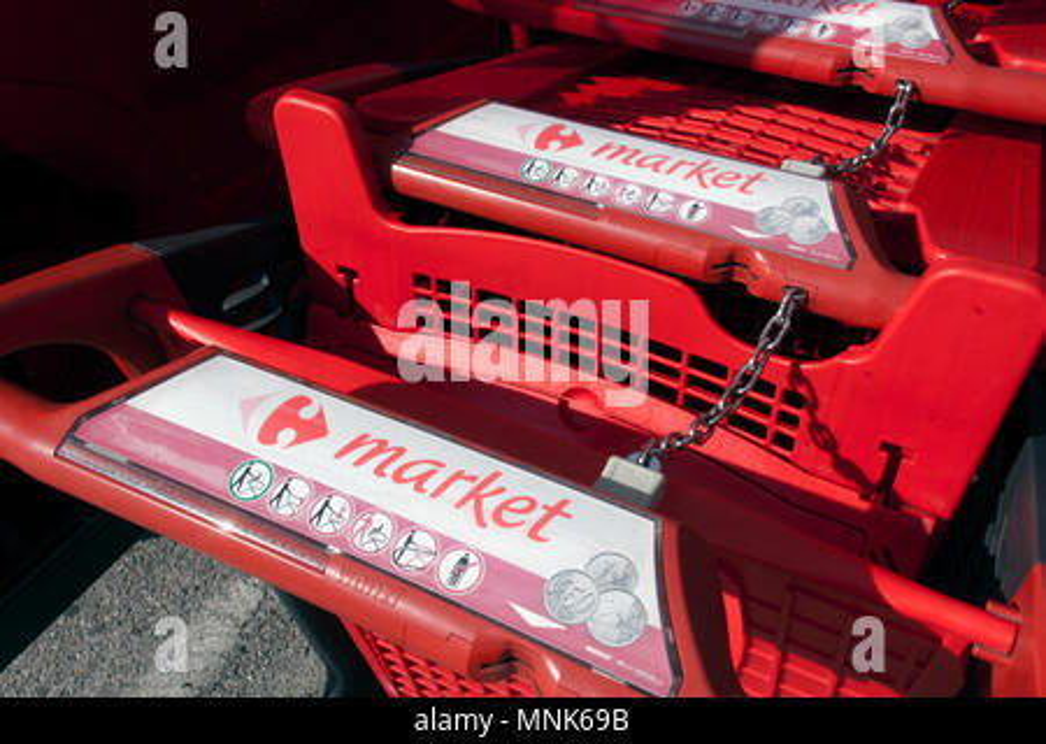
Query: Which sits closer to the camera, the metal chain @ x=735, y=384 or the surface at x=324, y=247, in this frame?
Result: the metal chain @ x=735, y=384
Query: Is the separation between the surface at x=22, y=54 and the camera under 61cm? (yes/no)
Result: no
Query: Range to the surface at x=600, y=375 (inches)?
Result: 35.0in
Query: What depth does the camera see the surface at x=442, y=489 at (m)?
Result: 0.639m
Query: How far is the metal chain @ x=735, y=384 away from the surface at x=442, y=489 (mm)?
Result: 219mm
